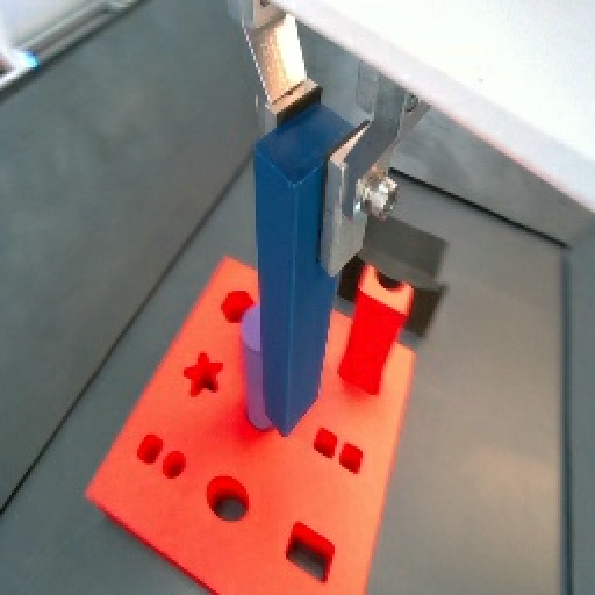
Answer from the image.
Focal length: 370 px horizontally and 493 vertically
Q: I'm trying to tell which is farther from the camera, pixel (x=168, y=140) or pixel (x=440, y=89).
A. pixel (x=440, y=89)
B. pixel (x=168, y=140)
A: B
Q: Could you check if pixel (x=345, y=477) is closer to the camera than 20 centimeters?
A. No
B. Yes
A: A
Q: Find the distance between pixel (x=117, y=552) and the camera.
A. 32.6 centimeters
B. 15.5 centimeters
C. 68.4 centimeters
A: A
Q: What's the camera's distance to pixel (x=36, y=373)?
A. 14.4 centimeters
B. 36.0 centimeters
C. 22.8 centimeters
D. 9.2 centimeters
A: B
Q: So how far away from us is pixel (x=517, y=433) in this picture?
A. 28.1 centimeters
B. 40.1 centimeters
A: B
Q: What depth does the camera see pixel (x=314, y=531) at?
A. 29.8 centimeters
B. 15.5 centimeters
A: A
Q: How far would I have to move to get from pixel (x=517, y=433) to pixel (x=36, y=373) in a straight line?
A. 82.1 centimeters
B. 51.1 centimeters
C. 31.8 centimeters
A: B
Q: Measure pixel (x=314, y=531) to pixel (x=117, y=552), straight line.
A. 34.1 centimeters
B. 18.1 centimeters
C. 64.2 centimeters
A: B
